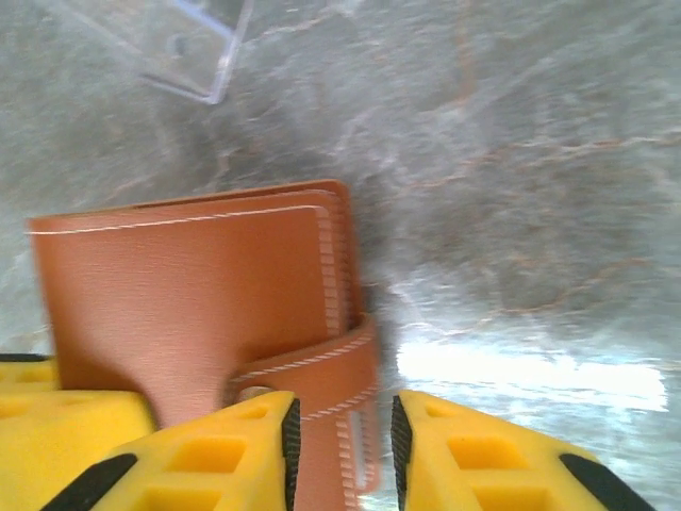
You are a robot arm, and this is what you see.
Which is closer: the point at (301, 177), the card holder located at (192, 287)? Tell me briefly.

The card holder located at (192, 287) sits closer.

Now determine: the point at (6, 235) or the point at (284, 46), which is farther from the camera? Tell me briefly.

I'd go with the point at (6, 235).

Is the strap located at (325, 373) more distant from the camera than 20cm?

no

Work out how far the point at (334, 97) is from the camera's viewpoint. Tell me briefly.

That's 11.6cm.

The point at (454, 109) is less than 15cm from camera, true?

yes

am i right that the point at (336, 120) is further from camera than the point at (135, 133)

no

